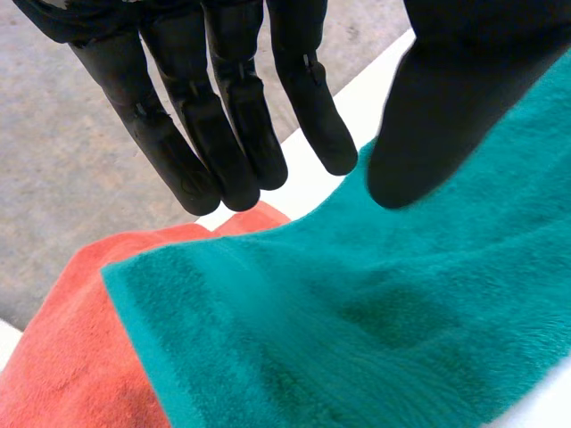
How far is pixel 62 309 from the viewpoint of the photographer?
308 millimetres

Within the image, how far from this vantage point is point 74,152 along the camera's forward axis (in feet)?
1.91

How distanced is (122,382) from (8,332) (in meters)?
0.49

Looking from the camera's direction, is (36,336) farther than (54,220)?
No

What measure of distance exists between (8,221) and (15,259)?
68mm

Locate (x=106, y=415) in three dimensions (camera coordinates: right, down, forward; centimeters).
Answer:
(-11.9, 13.1, 23.0)

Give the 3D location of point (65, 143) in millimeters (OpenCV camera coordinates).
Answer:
(-363, -122, 572)

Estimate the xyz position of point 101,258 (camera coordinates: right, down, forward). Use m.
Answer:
(-0.182, 0.040, 0.342)

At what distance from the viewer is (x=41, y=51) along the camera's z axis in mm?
526

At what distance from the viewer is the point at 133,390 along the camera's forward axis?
9.63 inches

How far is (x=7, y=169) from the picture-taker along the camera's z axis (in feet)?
1.80

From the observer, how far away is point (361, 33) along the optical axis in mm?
689

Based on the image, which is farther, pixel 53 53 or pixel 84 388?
pixel 53 53

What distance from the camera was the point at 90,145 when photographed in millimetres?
587

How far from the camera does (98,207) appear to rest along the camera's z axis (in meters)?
0.62

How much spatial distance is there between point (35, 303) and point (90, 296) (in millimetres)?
442

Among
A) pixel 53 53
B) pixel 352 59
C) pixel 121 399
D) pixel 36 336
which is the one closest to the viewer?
pixel 121 399

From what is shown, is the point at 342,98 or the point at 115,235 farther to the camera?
the point at 342,98

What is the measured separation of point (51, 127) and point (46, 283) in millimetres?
272

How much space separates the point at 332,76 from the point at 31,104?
0.52m

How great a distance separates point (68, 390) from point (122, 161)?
17.19 inches

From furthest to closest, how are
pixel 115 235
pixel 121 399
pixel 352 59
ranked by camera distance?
pixel 352 59 > pixel 115 235 > pixel 121 399

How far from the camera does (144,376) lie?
10.01 inches
